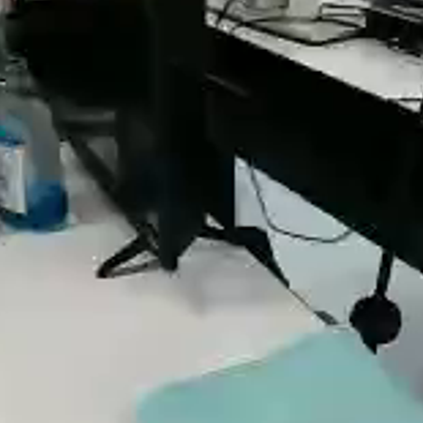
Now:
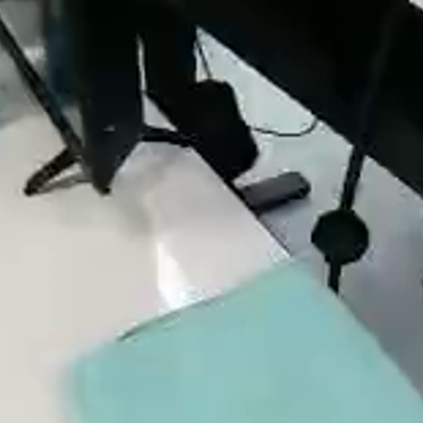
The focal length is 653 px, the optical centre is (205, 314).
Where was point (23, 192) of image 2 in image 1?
[96, 274]
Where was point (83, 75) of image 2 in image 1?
[165, 168]
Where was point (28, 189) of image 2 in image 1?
[101, 272]
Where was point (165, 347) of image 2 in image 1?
[222, 391]
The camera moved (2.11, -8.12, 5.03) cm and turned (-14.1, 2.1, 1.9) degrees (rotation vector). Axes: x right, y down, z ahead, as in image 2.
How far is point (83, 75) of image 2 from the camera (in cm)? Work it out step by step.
Match in image 1: (165, 168)
Lens distortion: small
Without the rotation = (165, 168) rotated by (14.1, -2.1, -1.9) degrees = (128, -13)
Parallax in y = -13 - 75 = -88 px
Pixels from centre = -13 - 314 = -327 px
Depth = (focal length · move down - pixels from centre · move ahead) / parallax = (653 · (-8.12) - (-327) · 5.03) / (-88) = (-5302.36 - (-1644.81)) / (-88) = -3657.55 / (-88) = 41.6 cm
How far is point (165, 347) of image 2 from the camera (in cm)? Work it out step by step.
Match in image 1: (222, 391)
Lens distortion: small
Without the rotation = (222, 391) rotated by (14.1, -2.1, -1.9) degrees = (198, 229)
Parallax in y = 229 - 347 = -118 px
Pixels from centre = 229 - 314 = -85 px
Depth = (focal length · move down - pixels from centre · move ahead) / parallax = (653 · (-8.12) - (-85) · 5.03) / (-118) = (-5302.36 - (-427.55)) / (-118) = -4874.81 / (-118) = 41.3 cm
